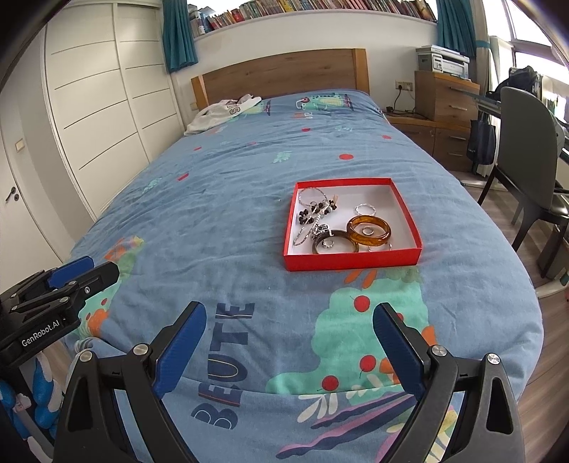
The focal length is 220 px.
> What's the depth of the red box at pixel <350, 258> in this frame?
The camera sees the red box at pixel <350, 258> at a depth of 29.9 centimetres.
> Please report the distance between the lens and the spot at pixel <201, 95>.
From where the picture was taken, the spot at pixel <201, 95> is about 161.1 centimetres away.
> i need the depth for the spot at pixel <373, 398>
The camera depth at the spot at pixel <373, 398> is 17.6 centimetres.
